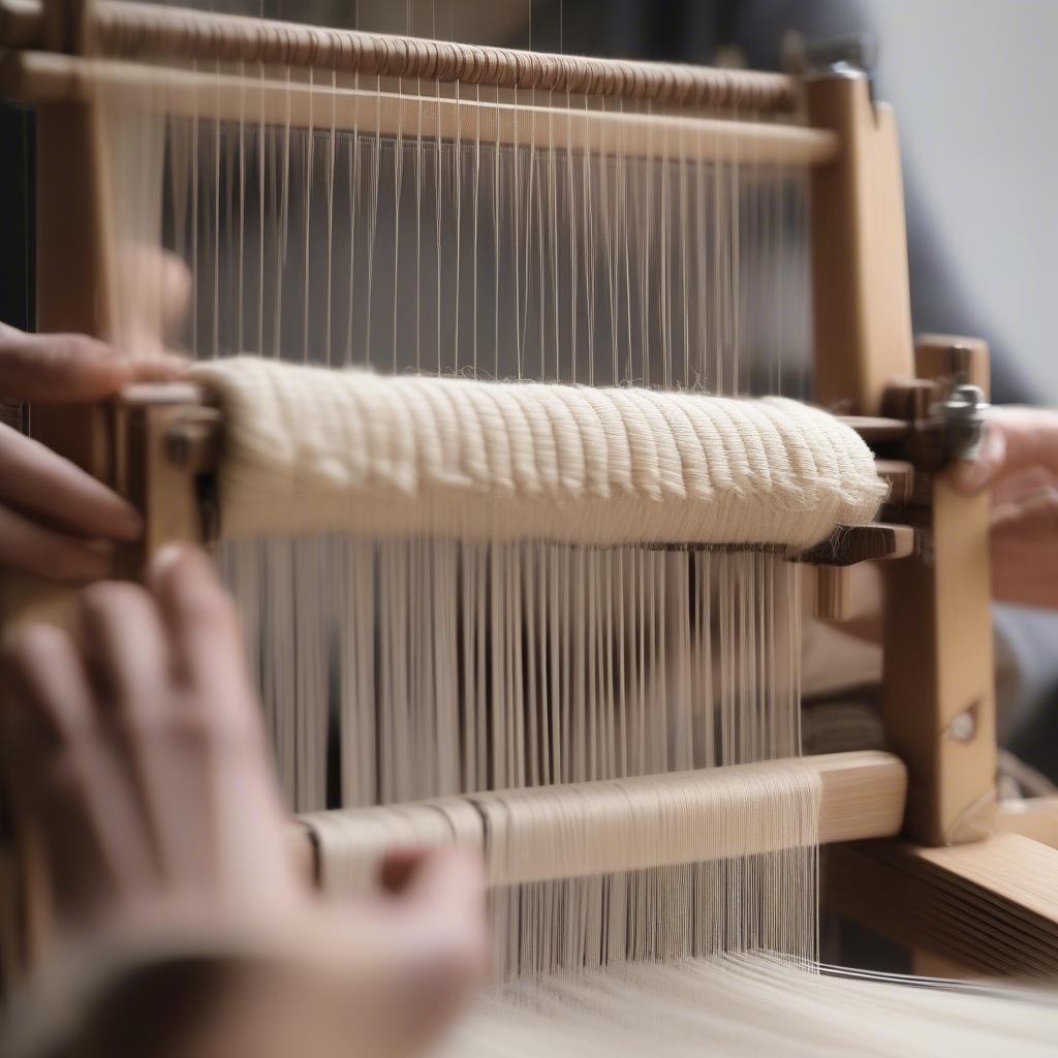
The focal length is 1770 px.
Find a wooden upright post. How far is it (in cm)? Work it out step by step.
Position in the image: (943, 518)
Opposite edges: (838, 73), (965, 840)
Size in pixels = sqrt((965 - 838)^2 + (840 - 73)^2) = 777 px
Real size ≈ 31.8 cm
Depth = focal length * real size / size in pixels = 1770 * 31.8 / 777 = 72.4 cm
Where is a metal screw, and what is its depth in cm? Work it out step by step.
Position in the image: (964, 421)
Opposite edges: (961, 458), (966, 384)
Size in pixels = sqrt((966 - 961)^2 + (458 - 384)^2) = 74 px
Real size ≈ 2.9 cm
Depth = focal length * real size / size in pixels = 1770 * 2.9 / 74 = 69.4 cm
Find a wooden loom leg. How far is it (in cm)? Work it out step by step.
Position in the image: (942, 652)
Opposite edges: (942, 842), (946, 339)
Size in pixels = sqrt((946 - 942)^2 + (842 - 339)^2) = 503 px
Real size ≈ 20.4 cm
Depth = focal length * real size / size in pixels = 1770 * 20.4 / 503 = 71.8 cm
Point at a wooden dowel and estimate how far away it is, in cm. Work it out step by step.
Position in the image: (693, 836)
Opposite edges: (291, 848), (905, 789)
Size in pixels = sqrt((905 - 291)^2 + (848 - 789)^2) = 617 px
Real size ≈ 22.7 cm
Depth = focal length * real size / size in pixels = 1770 * 22.7 / 617 = 65.1 cm
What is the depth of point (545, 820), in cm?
63.0
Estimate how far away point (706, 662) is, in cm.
68.4
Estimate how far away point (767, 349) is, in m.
0.75
